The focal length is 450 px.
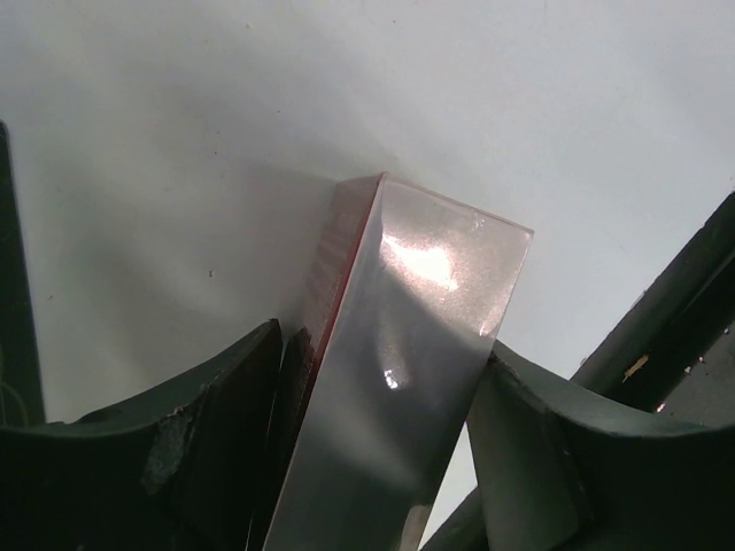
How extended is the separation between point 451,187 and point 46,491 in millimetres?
139

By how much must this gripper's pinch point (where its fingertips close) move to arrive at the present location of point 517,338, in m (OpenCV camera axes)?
(0.059, 0.005, 0.025)

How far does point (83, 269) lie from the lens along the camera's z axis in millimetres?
138

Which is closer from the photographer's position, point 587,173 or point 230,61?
point 230,61

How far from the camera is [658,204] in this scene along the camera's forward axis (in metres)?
0.178

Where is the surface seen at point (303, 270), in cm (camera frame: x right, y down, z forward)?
(-2.3, -0.3, 15.3)

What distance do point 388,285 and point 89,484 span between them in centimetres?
5.6

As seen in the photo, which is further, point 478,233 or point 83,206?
point 83,206

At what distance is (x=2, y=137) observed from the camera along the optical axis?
127 mm

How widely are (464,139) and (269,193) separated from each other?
0.229 ft

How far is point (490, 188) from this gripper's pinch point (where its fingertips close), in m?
0.068

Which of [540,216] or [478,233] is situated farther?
[540,216]

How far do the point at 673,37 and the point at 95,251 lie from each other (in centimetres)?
21.7

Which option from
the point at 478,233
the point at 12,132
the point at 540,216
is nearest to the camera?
the point at 478,233

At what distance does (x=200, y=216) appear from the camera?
0.468ft

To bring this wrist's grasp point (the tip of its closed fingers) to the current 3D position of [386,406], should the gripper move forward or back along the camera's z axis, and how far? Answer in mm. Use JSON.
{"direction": "back", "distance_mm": 54}

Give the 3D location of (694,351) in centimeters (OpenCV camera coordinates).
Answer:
(13.8, 3.1, 19.1)

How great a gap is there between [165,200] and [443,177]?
0.092m

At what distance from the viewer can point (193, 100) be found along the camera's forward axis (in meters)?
0.136

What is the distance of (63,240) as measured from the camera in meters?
0.135

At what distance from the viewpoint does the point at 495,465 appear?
0.105m

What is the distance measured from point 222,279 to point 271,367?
0.034m

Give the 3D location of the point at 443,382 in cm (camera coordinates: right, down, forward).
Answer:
(1.6, 2.3, 10.0)

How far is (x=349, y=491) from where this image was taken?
99mm

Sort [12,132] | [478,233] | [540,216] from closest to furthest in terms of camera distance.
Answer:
[478,233] → [12,132] → [540,216]

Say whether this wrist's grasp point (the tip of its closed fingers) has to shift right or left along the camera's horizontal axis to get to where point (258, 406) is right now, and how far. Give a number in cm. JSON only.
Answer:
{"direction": "left", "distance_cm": 2.9}

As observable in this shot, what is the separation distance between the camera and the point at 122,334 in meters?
0.143
